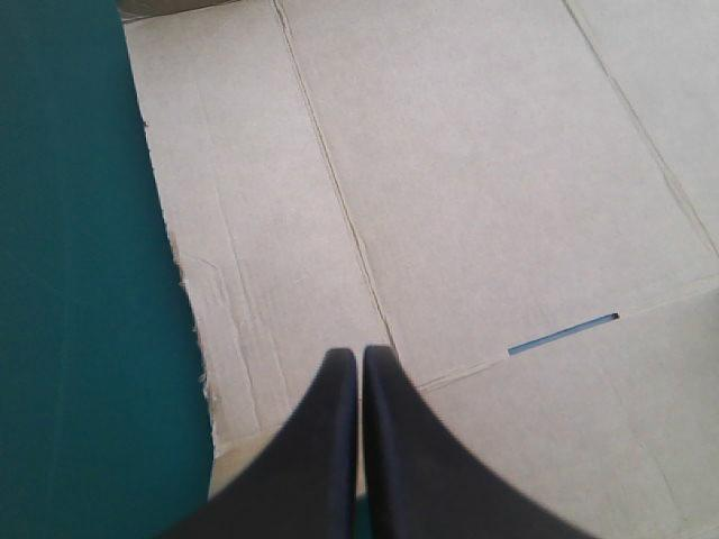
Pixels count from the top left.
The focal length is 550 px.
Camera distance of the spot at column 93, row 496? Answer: 29.3 cm.
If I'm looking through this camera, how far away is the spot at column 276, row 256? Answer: I'd estimate 32.1 cm.
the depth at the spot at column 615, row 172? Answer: 31.5 cm or so.
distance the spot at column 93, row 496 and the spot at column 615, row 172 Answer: 33.2 cm
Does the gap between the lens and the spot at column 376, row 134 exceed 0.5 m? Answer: no
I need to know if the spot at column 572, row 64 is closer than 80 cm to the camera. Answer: yes
